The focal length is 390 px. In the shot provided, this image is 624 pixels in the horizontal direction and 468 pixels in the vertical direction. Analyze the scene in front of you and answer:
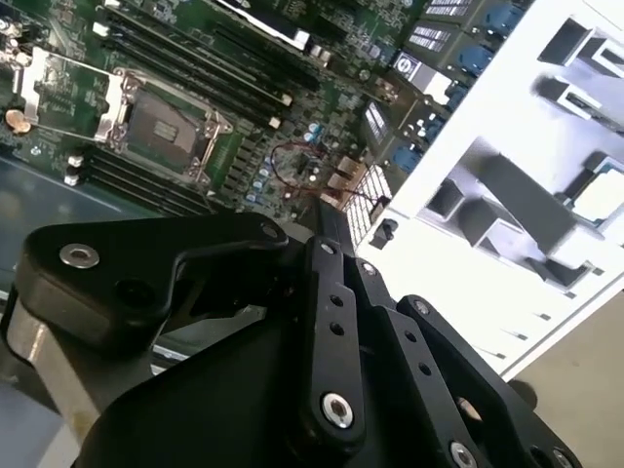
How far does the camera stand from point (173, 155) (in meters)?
0.34

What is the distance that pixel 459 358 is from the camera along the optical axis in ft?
0.32

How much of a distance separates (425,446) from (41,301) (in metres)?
0.07

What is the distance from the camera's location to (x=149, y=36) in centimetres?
29.4

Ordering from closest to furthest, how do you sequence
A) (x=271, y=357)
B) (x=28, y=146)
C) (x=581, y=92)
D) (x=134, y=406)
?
(x=134, y=406) → (x=271, y=357) → (x=581, y=92) → (x=28, y=146)

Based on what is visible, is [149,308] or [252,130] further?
[252,130]

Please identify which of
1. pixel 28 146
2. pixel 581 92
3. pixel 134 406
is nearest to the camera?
pixel 134 406

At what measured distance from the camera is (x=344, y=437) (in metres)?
0.06

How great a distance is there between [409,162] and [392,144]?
17 mm

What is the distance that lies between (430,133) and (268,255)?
15.2 cm

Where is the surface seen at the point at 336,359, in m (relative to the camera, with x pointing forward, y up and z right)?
(0.072, -0.024, 0.005)

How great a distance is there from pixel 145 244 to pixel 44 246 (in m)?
0.02

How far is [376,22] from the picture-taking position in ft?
0.95

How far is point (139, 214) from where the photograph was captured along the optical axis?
1.227ft

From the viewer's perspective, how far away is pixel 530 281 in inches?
17.60

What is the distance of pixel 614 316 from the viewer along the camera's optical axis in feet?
5.28

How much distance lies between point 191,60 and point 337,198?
16.2 centimetres

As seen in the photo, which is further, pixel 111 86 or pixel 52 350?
pixel 111 86

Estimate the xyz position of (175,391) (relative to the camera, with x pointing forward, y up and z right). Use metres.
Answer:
(0.060, -0.025, -0.021)

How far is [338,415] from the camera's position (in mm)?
62

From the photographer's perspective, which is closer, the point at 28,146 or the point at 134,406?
the point at 134,406

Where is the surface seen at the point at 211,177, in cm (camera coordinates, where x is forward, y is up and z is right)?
(35.6, 5.1, -9.3)

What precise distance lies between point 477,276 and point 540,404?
6.443 ft
